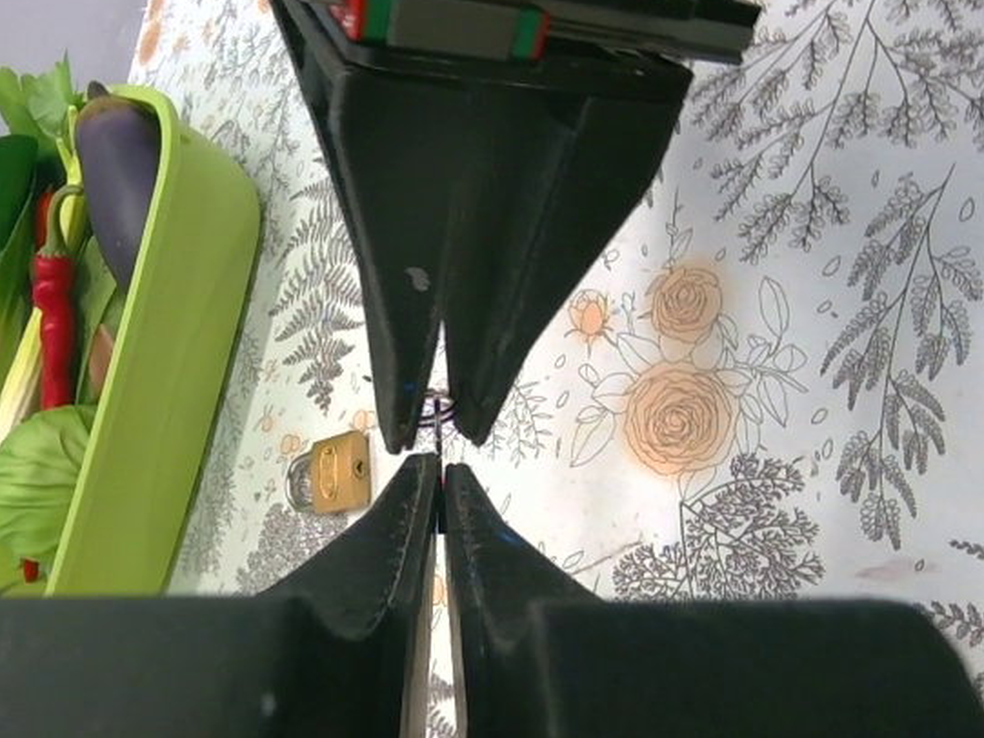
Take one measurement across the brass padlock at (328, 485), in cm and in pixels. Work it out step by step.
Real span ≈ 3.6 cm
Edge pixels: (328, 438), (328, 513)
Span in pixels = 513 − 438 = 75 px
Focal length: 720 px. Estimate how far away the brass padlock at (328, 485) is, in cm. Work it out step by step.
Distance from the camera = focal length × real span / span in pixels = 720 × 3.6 / 75 = 34.6 cm
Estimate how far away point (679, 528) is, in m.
0.241
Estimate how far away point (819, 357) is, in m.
0.221
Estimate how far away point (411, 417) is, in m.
0.150
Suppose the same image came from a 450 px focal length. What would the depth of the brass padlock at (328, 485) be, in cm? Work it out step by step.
Distance from the camera = focal length × real span / span in pixels = 450 × 3.6 / 75 = 21.6 cm
